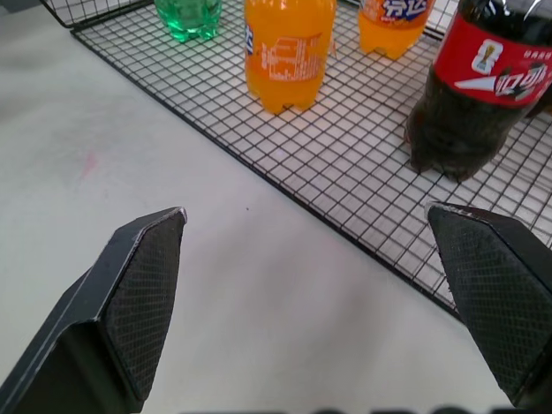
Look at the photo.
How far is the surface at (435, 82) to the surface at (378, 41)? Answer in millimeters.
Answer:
About 134 millimeters
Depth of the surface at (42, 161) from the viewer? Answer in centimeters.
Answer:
About 24.7 centimeters
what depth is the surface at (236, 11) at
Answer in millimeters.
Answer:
About 380 millimeters
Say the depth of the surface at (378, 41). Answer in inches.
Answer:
About 12.4 inches
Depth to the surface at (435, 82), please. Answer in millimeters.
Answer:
About 207 millimeters
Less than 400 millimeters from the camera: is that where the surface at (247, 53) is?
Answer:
Yes
